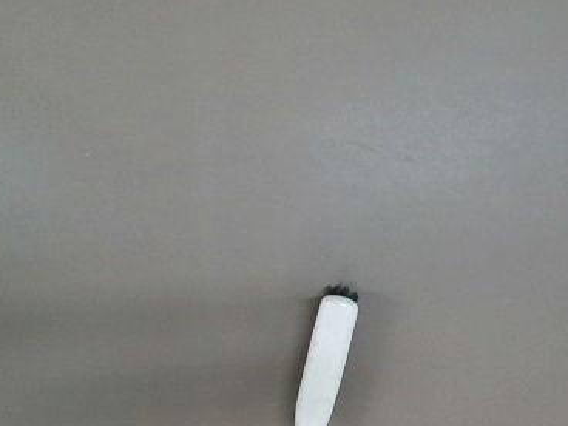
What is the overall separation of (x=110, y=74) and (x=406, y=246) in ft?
1.169

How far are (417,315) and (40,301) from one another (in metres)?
0.405

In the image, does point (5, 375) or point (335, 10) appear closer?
point (335, 10)

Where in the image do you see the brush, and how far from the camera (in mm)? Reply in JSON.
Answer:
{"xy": [317, 405], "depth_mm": 597}

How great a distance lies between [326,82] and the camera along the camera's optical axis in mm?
630

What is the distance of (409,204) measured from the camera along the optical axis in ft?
2.050

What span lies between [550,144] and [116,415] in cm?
55.2

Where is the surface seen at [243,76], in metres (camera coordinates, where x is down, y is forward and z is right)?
(-0.140, 0.638, -0.040)

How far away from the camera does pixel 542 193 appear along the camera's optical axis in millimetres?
610

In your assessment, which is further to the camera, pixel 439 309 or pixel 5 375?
pixel 5 375

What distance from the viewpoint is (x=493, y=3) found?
0.611 m

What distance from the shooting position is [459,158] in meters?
0.618

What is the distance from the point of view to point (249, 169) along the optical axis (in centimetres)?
64.0

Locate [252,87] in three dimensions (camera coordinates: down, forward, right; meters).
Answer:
(-0.129, 0.638, -0.031)

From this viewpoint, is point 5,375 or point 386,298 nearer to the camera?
point 386,298

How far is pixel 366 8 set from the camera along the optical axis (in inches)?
24.57

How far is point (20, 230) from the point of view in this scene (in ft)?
2.184

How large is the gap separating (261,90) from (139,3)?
0.497 ft
